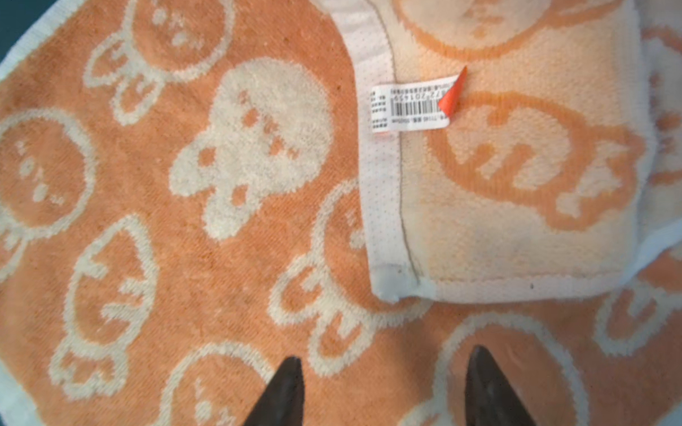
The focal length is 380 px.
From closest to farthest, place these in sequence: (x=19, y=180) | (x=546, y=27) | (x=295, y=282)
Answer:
(x=546, y=27)
(x=295, y=282)
(x=19, y=180)

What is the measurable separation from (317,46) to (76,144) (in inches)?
4.01

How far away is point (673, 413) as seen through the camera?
11.8cm

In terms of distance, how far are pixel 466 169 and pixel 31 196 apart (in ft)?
0.543

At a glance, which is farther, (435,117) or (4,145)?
(4,145)

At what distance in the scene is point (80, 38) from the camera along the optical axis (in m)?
0.154

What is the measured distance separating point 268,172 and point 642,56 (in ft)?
0.423

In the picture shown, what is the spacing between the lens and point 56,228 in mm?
155

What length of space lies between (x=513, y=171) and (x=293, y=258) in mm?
79

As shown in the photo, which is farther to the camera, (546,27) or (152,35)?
(152,35)

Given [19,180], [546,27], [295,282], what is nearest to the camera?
[546,27]

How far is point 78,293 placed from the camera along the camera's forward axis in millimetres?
154

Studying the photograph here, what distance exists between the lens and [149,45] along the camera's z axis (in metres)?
0.148

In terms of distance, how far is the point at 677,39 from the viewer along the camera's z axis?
4.35 inches

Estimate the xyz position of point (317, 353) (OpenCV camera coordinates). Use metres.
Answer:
(-0.007, 0.044, 0.138)

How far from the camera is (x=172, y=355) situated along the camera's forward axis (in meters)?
0.147

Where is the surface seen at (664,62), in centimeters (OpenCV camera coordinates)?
(10.5, -4.6, 11.1)

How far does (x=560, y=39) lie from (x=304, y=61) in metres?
0.086

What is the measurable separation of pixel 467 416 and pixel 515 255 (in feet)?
0.158

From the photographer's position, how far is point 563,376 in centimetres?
12.3

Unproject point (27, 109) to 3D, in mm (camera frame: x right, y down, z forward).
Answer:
(-125, -40, 158)

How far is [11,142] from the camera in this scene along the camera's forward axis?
159mm

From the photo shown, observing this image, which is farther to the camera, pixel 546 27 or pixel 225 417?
pixel 225 417
